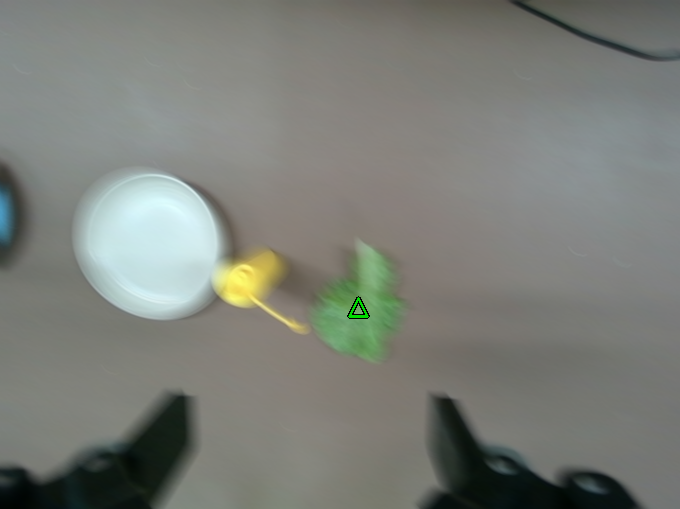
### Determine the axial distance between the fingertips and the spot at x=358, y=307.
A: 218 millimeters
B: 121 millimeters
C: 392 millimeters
C

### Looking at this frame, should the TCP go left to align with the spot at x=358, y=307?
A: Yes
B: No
B

